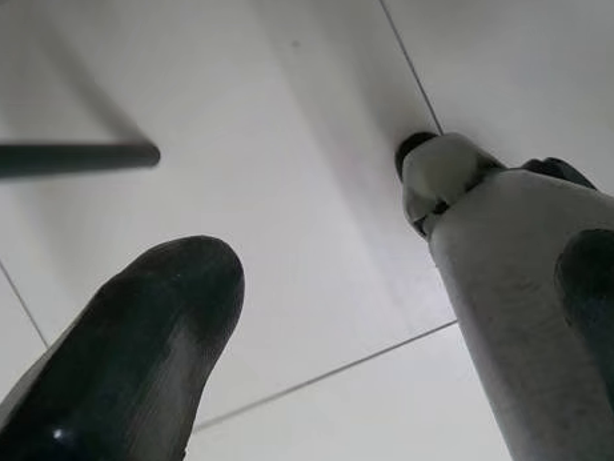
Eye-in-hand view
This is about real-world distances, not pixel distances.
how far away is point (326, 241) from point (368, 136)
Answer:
About 13.0 cm apart.
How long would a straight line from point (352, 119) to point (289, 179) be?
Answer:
I'd say 9.9 cm.
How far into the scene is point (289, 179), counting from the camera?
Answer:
Close to 62.5 cm.
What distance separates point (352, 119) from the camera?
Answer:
It's roughly 59.9 cm from the lens.
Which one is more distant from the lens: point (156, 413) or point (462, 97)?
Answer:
Point (462, 97) is further away.
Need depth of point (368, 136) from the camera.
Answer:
About 60.0 cm from the camera.
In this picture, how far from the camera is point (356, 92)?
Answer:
The depth is 59.3 cm.
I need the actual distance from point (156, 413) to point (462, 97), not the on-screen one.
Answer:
I'd say 56.7 cm.
